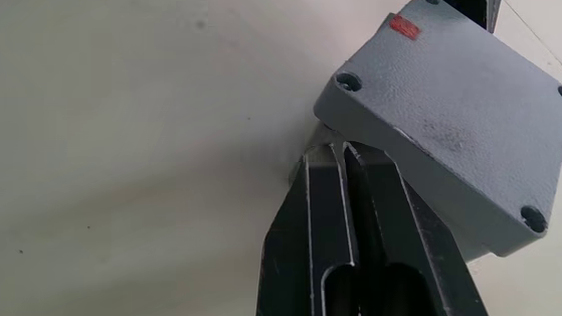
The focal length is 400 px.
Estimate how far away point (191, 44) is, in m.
0.181
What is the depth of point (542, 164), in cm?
11.4
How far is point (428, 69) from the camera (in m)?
0.124
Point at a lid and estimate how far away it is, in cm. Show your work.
Pixel: (455, 127)
Opposite edges: (367, 42), (554, 194)
Size in pixels = √((554 − 367)² + (194 − 42)²) = 241 px
Real size ≈ 6.8 cm
Distance = focal length × real size / size in pixels = 400 × 6.8 / 241 = 11.3 cm
